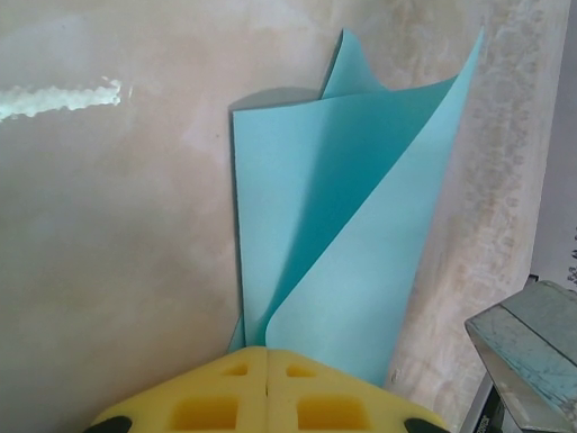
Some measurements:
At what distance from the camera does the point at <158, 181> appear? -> 6.9 cm
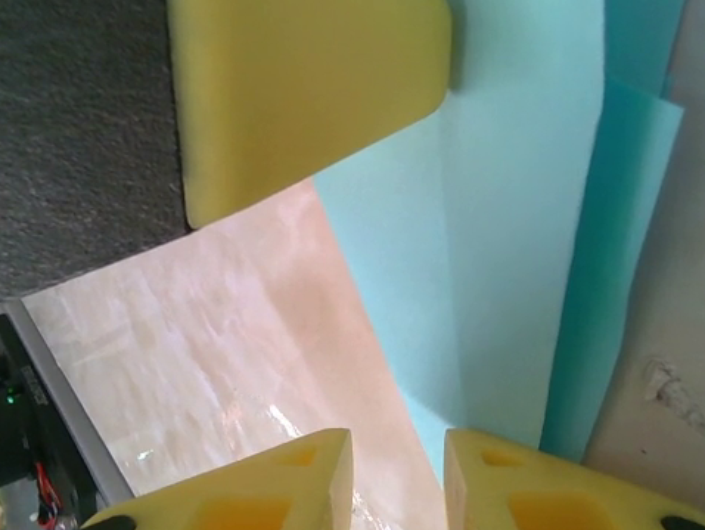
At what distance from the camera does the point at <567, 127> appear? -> 7.3 cm
